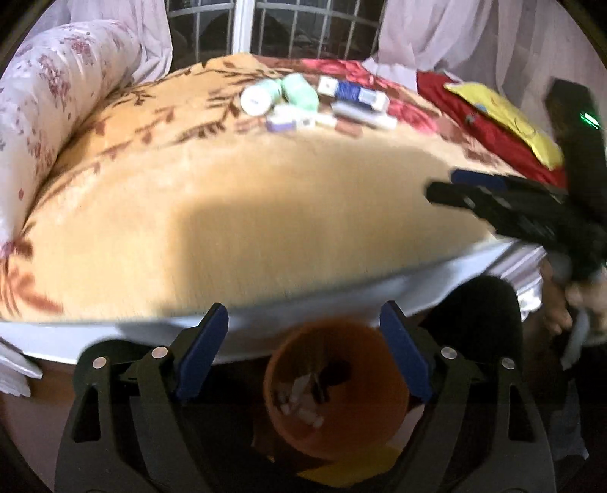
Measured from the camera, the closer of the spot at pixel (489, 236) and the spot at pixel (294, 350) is the spot at pixel (489, 236).
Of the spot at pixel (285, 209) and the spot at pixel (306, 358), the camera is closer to the spot at pixel (285, 209).
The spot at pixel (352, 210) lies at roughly 17.3 centimetres from the camera.
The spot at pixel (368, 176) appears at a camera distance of 19.4 centimetres.
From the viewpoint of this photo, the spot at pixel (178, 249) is 14.0 centimetres away.
